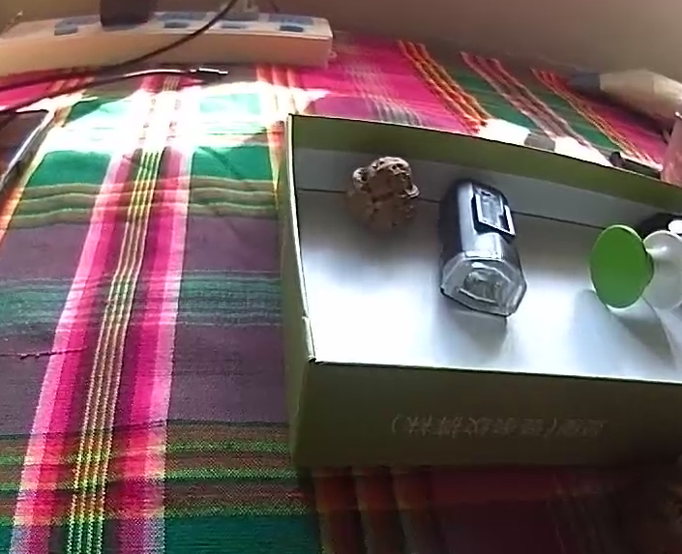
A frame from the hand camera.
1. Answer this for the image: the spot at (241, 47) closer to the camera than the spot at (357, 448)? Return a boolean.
False
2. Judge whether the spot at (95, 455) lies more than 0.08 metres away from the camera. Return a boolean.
True
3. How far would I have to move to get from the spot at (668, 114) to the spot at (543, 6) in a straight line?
Roughly 0.176 metres
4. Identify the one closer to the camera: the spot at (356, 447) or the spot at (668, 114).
The spot at (356, 447)
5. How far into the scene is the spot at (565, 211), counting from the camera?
Roughly 0.272 metres
